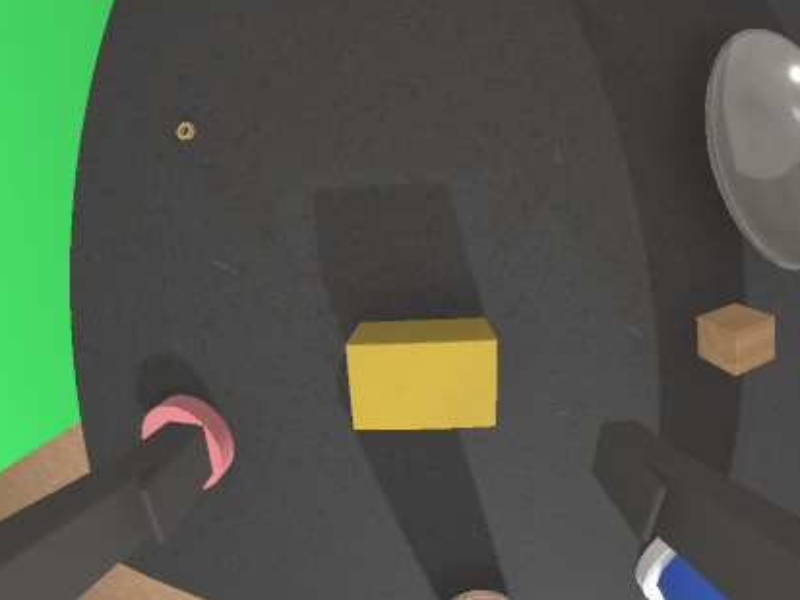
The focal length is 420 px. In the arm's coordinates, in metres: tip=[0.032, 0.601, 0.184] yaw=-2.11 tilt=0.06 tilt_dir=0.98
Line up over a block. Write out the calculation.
Block: at (423, 374)
Going straight down, the gripper lands at: (414, 357)
Error right in the image ≈ 0.004 m
Error up in the image ≈ -0.008 m
Image right, in the arm's axes = (cos(yaw), sin(yaw)) = (cos(-2.11), sin(-2.11)) = (-0.513, -0.858)
Image up, in the arm's axes = (-sin(yaw), cos(yaw)) = (0.858, -0.513)
Move = error right * image right + error up * image up = 0.004 * (-0.513, -0.858) + (-0.008) * (0.858, -0.513) = (-0.009, 0.001) m
Target = tip + move = (0.032, 0.601) + (-0.009, 0.001) = (0.023, 0.602) m
Distance to move = sqrt((-0.009)^2 + 0.001^2) = 0.009 m
Lined up to begin with (within 0.02 m)? 0.009 < 0.02, so yes
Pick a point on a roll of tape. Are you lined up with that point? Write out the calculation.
Roll of tape: at (200, 415)
Going straight down, the gripper lands at: (414, 357)
Error right in the image ≈ -0.135 m
Error up in the image ≈ -0.054 m
Image right, in the arm's axes = (cos(yaw), sin(yaw)) = (cos(-2.11), sin(-2.11)) = (-0.513, -0.858)
Image up, in the arm's axes = (-sin(yaw), cos(yaw)) = (0.858, -0.513)
Move = error right * image right + error up * image up = -0.135 * (-0.513, -0.858) + (-0.054) * (0.858, -0.513) = (0.023, 0.144) m
Target = tip + move = (0.032, 0.601) + (0.023, 0.144) = (0.055, 0.745) m
Distance to move = sqrt(0.023^2 + 0.144^2) = 0.146 m
Lined up (within 0.02 m)? 0.146 >= 0.02, so no
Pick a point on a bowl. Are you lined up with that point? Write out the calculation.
Bowl: at (779, 148)
Going straight down, the gripper lands at: (414, 357)
Error right in the image ≈ 0.253 m
Error up in the image ≈ 0.123 m
Image right, in the arm's axes = (cos(yaw), sin(yaw)) = (cos(-2.11), sin(-2.11)) = (-0.513, -0.858)
Image up, in the arm's axes = (-sin(yaw), cos(yaw)) = (0.858, -0.513)
Move = error right * image right + error up * image up = 0.253 * (-0.513, -0.858) + 0.123 * (0.858, -0.513) = (-0.024, -0.280) m
Target = tip + move = (0.032, 0.601) + (-0.024, -0.280) = (0.008, 0.321) m
Distance to move = sqrt((-0.024)^2 + (-0.280)^2) = 0.281 m
Lined up (within 0.02 m)? 0.281 >= 0.02, so no
